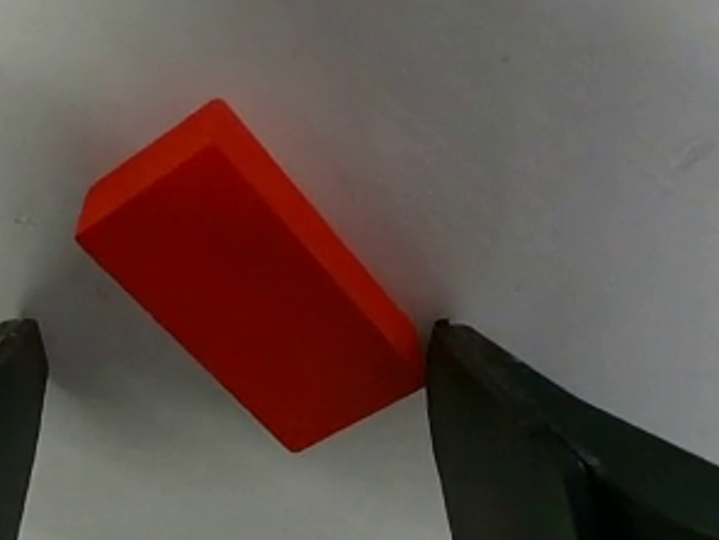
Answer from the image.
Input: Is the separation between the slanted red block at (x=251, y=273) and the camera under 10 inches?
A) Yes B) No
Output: A) Yes
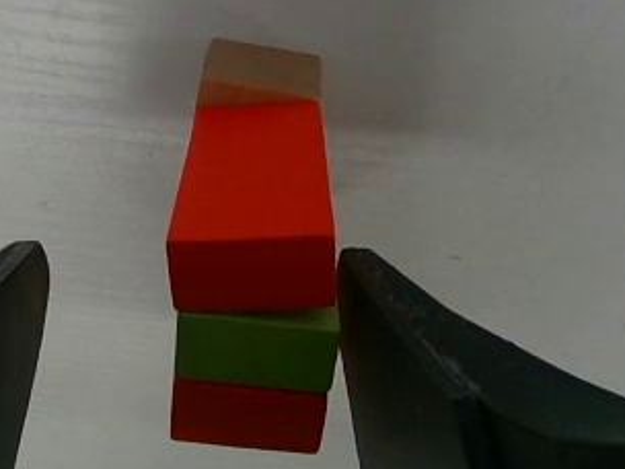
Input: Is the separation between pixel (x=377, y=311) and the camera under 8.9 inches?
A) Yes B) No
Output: A) Yes
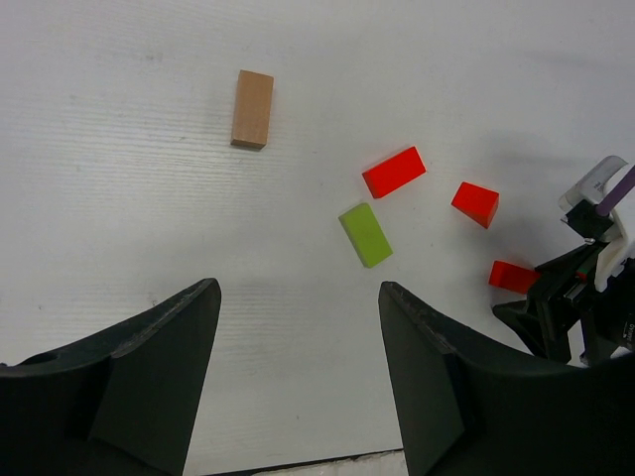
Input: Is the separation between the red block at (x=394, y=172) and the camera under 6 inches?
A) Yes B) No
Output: B) No
